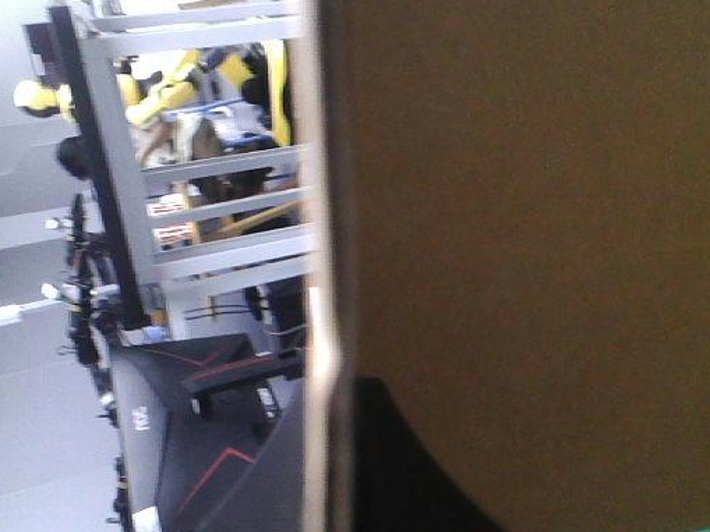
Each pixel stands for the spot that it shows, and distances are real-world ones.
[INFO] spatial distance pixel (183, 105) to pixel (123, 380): 205 centimetres
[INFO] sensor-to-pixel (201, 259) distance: 189 centimetres
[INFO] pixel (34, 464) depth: 319 centimetres
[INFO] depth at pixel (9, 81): 438 centimetres
